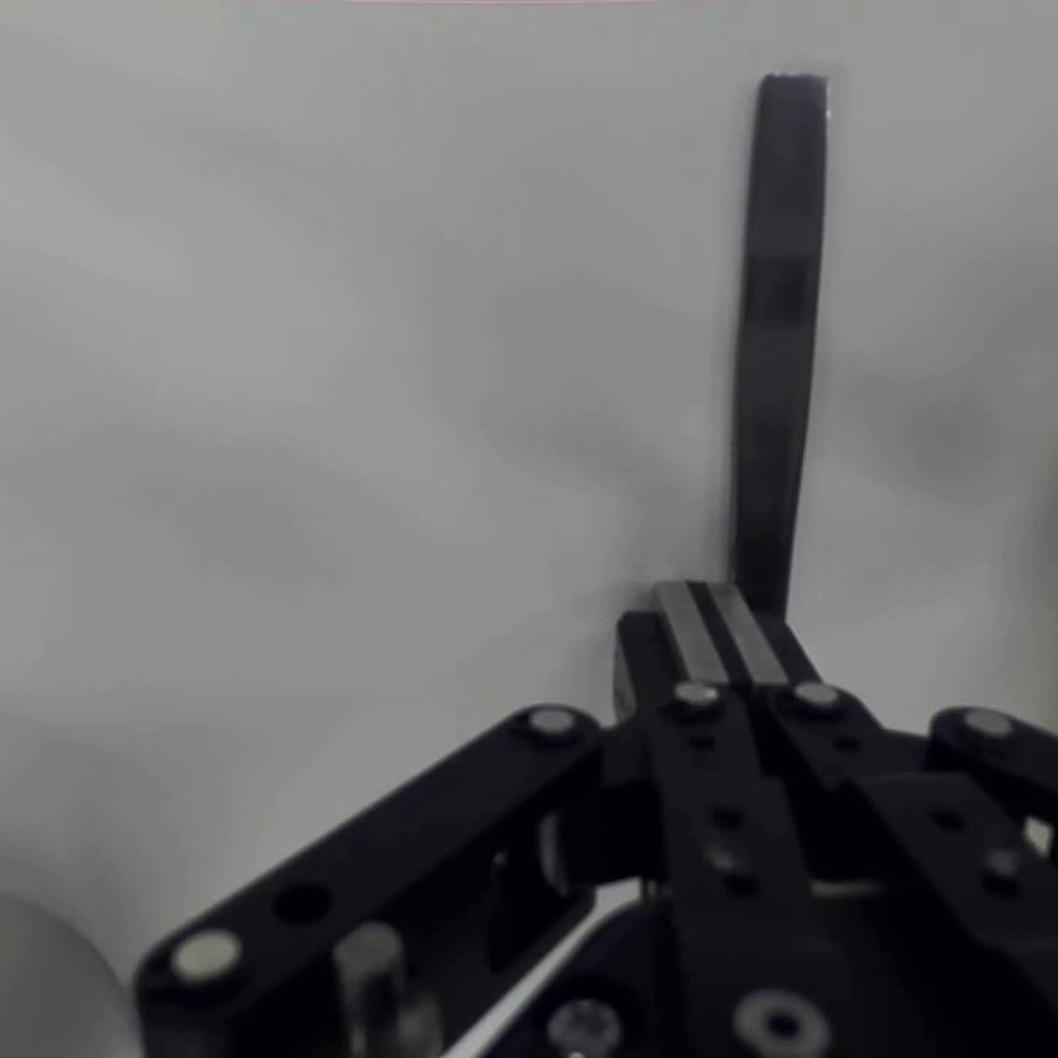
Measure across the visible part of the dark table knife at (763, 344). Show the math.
True size ≈ 1.2 cm
Edge pixels: (735, 342), (814, 348)
Size in the image = sqrt((814 - 735)^2 + (348 - 342)^2) = 79 px
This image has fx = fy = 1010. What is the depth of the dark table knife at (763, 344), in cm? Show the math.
Distance from the camera = focal length * true size / size in the image = 1010 * 1.2 / 79 = 15.3 cm
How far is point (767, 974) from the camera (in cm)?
7.4
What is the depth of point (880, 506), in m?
0.163
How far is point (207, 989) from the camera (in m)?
0.081
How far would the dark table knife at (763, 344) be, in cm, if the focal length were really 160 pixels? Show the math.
Distance from the camera = focal length * true size / size in the image = 160 * 1.2 / 79 = 2.4 cm
